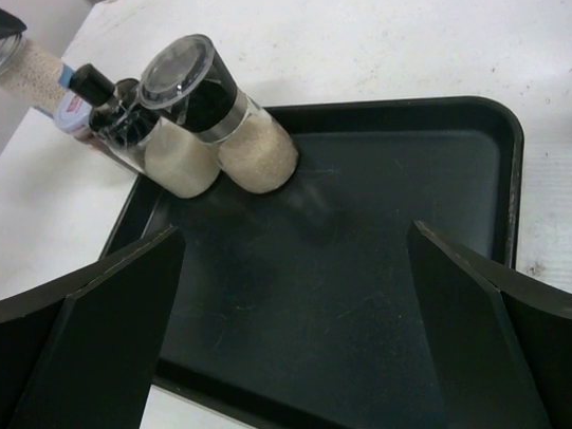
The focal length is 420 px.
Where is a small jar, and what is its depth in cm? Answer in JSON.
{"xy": [187, 85], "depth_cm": 26.1}
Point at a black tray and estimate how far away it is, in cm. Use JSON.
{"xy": [296, 331], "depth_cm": 29.0}
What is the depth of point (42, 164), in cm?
56.1
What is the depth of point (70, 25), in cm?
79.8
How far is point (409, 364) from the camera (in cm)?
24.9
